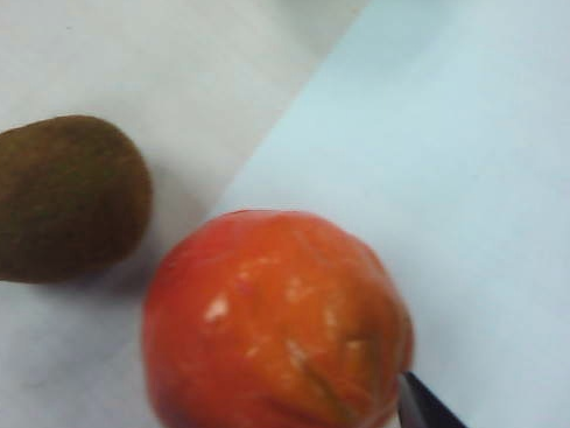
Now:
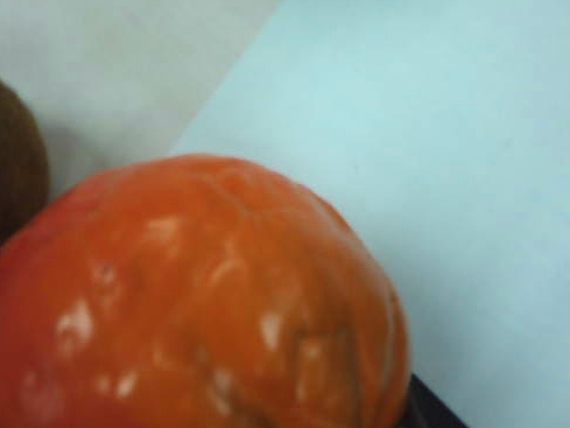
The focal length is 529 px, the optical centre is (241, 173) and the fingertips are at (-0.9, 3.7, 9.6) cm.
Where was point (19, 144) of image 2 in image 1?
[139, 175]
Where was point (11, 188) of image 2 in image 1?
[135, 204]
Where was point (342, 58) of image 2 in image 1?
[354, 116]
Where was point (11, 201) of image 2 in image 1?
[135, 212]
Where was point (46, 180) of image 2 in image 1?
[154, 199]
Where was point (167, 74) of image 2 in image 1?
[230, 128]
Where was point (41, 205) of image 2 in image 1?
[151, 216]
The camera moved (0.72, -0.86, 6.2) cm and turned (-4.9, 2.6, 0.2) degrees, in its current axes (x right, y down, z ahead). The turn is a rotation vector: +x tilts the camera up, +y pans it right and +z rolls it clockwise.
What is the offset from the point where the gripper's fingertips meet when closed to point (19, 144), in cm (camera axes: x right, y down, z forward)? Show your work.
Match in image 1: (139, 175)
Lens distortion: small
Corrected for the turn = (139, 175) rotated by (4.9, -2.6, -0.2) degrees = (113, 130)
Shift in x = 113 - 19 = 94 px
Pixels from centre = 113 - 241 = -128 px
Depth = (focal length * move right - pixels from centre * move ahead) / shift = (529 * 0.72 - (-128) * 6.2) / 94 = (380.88 - (-793.6)) / 94 = 1174.48 / 94 = 12.5 cm
Right of the camera = (x - centre x) * depth / focal length = (19 - 241) * 12.5 / 529 = -5.2 cm
Down from the camera = (y - centre y) * depth / focal length = (144 - 173) * 12.5 / 529 = -0.7 cm
Offset = (right, down, depth) - fingertips = (-5.2, -0.7, 12.5) - (-0.9, 3.7, 9.6) = (-4.3, -4.4, 2.9) cm
Would the fingertips close on that exact spot? no
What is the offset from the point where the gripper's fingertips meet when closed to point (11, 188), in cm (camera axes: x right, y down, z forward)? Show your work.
Match in image 1: (135, 204)
Lens distortion: small
Corrected for the turn = (135, 204) rotated by (4.9, -2.6, -0.2) degrees = (110, 159)
Shift in x = 110 - 11 = 99 px
Pixels from centre = 110 - 241 = -131 px
Depth = (focal length * move right - pixels from centre * move ahead) / shift = (529 * 0.72 - (-131) * 6.2) / 99 = (380.88 - (-812.2)) / 99 = 1193.08 / 99 = 12.1 cm
Right of the camera = (x - centre x) * depth / focal length = (11 - 241) * 12.1 / 529 = -5.3 cm
Down from the camera = (y - centre y) * depth / focal length = (188 - 173) * 12.1 / 529 = 0.3 cm
Offset = (right, down, depth) - fingertips = (-5.3, 0.3, 12.1) - (-0.9, 3.7, 9.6) = (-4.4, -3.4, 2.5) cm
Would the fingertips close on that exact spot? no
